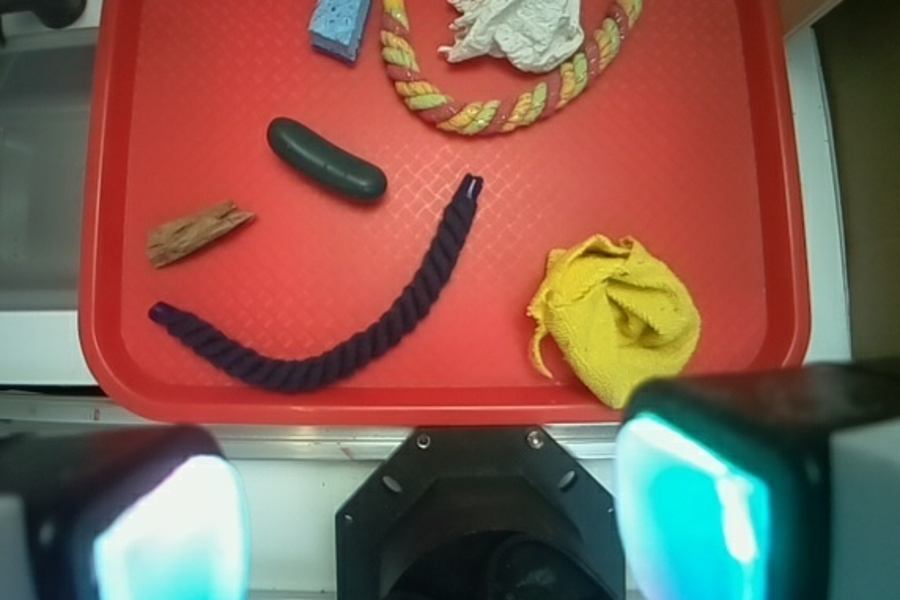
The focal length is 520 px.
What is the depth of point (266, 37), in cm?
31.6
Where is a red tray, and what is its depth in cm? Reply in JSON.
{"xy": [743, 126], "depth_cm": 31.7}
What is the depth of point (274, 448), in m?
0.30
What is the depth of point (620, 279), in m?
0.27
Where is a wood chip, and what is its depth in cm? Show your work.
Position in the image: (200, 233)
Endpoints: (147, 252), (244, 211)
Size in the image = √((244 − 147)² + (252 − 211)²) = 105 px
Actual size ≈ 6.1 cm
Distance = focal length × actual size / size in the image = 520 × 6.1 / 105 = 30.2 cm
